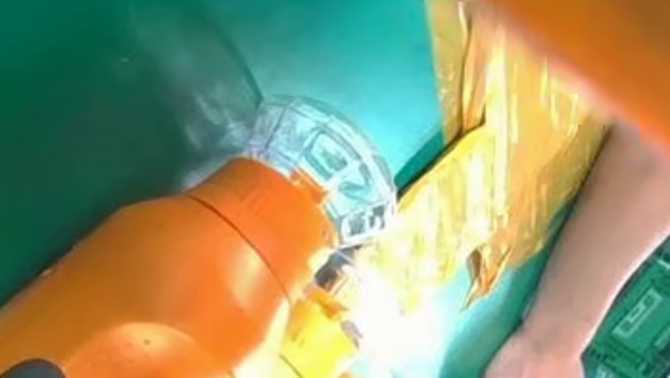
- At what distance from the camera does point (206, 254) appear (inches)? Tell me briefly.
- The distance between the lens and point (206, 254) is 10.7in.
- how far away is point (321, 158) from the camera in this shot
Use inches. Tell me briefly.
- Point (321, 158) sits 12.4in from the camera.
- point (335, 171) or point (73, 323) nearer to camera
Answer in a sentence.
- Checking point (335, 171) against point (73, 323), the one with less depth is point (73, 323).
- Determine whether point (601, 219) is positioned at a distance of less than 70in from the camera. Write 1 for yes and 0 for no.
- 1
